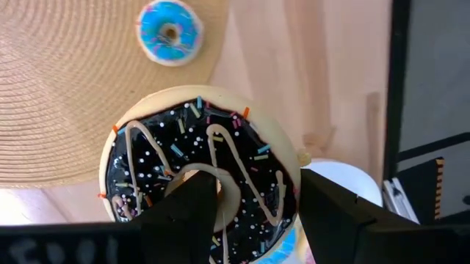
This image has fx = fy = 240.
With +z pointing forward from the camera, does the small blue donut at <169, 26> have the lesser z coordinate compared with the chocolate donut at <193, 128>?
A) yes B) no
B
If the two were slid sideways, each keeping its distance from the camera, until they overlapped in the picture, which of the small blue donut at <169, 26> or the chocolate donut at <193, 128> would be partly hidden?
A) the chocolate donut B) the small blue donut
B
